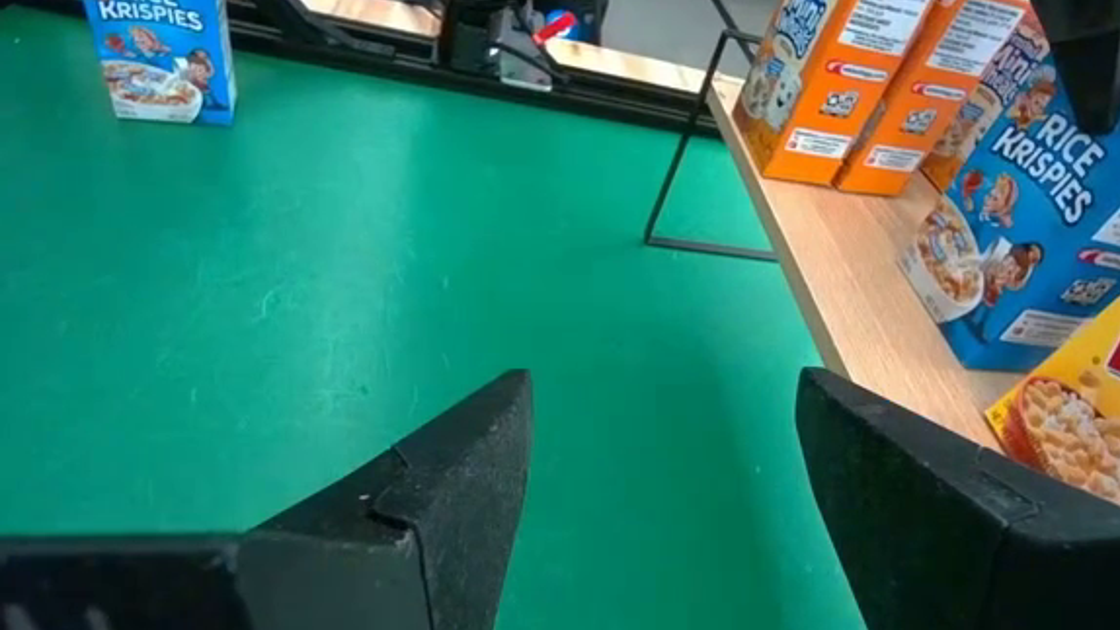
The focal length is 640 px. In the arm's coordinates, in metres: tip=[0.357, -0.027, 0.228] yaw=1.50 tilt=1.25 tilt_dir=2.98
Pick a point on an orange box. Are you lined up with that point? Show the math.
Orange box: at (982, 2)
Going straight down, the gripper lands: below the picture
Offset right in the picture: about 0.148 m
Offset up in the picture: about 0.242 m
Picture right, in the arm's axes = (cos(yaw), sin(yaw)) = (cos(1.50), sin(1.50)) = (0.071, 0.997)
Picture up, in the arm's axes = (-sin(yaw), cos(yaw)) = (-0.997, 0.071)
Move = offset right * picture right + offset up * picture up = 0.148 * (0.071, 0.997) + 0.242 * (-0.997, 0.071) = (-0.231, 0.165) m
Target = tip + move = (0.357, -0.027) + (-0.231, 0.165) = (0.126, 0.138) m
Distance to move = sqrt((-0.231)^2 + 0.165^2) = 0.284 m
Lined up (within 0.02 m)? 0.284 >= 0.02, so no
